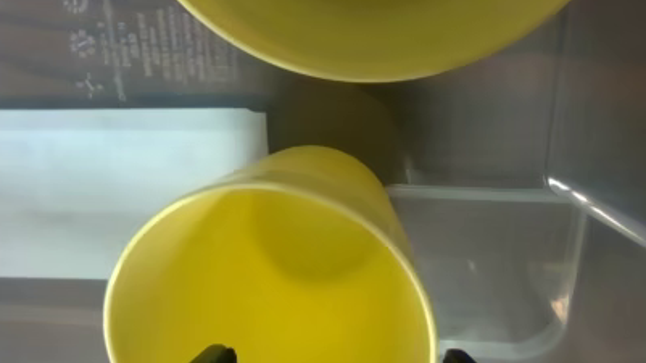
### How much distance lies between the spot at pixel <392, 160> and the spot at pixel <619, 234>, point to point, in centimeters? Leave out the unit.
9.1

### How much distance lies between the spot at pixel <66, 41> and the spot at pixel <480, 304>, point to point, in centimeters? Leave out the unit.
18.7

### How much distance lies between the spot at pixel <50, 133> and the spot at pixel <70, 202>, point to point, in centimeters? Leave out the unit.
2.8

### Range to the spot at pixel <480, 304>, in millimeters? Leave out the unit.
208

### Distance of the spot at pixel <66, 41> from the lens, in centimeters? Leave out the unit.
19.3

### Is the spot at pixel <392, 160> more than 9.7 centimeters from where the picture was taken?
yep

